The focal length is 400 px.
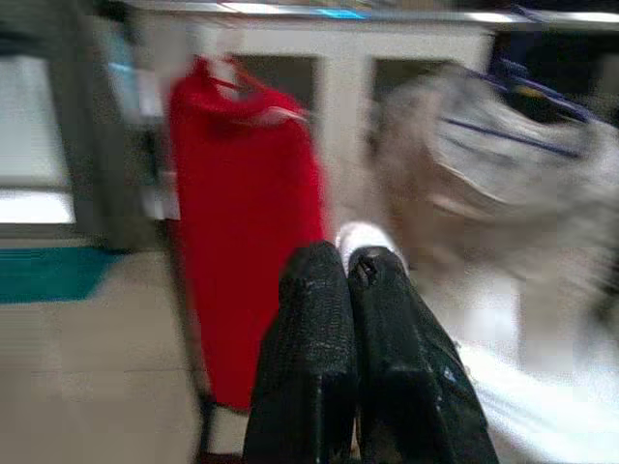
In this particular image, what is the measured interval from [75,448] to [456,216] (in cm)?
91.5

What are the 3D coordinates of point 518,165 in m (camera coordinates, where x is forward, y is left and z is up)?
(0.615, -0.323, 0.105)

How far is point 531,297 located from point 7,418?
3.701ft

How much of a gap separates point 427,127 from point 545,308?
344 millimetres

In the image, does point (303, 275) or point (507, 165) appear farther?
point (507, 165)

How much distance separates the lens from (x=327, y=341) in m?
0.061

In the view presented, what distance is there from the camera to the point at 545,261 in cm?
59.6

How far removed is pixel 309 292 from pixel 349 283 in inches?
0.53

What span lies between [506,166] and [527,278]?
7.17 inches

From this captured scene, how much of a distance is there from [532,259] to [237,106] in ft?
1.614

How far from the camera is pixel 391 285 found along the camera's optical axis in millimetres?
74

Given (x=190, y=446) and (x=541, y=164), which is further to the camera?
(x=190, y=446)

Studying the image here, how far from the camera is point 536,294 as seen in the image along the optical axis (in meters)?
0.619

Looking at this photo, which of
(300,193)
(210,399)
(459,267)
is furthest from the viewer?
(210,399)

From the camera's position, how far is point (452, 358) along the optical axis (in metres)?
0.065

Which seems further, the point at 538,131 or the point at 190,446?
the point at 190,446

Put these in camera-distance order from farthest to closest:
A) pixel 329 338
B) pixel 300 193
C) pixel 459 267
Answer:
pixel 459 267 → pixel 300 193 → pixel 329 338

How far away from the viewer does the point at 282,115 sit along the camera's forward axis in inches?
18.79

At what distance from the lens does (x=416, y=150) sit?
0.586m

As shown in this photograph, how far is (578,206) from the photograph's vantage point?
0.526m

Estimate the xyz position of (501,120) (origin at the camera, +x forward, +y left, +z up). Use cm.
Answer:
(63.5, -30.6, 18.3)

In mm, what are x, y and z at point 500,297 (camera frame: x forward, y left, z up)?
(644, -308, -107)

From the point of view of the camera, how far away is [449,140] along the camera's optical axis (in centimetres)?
65.5
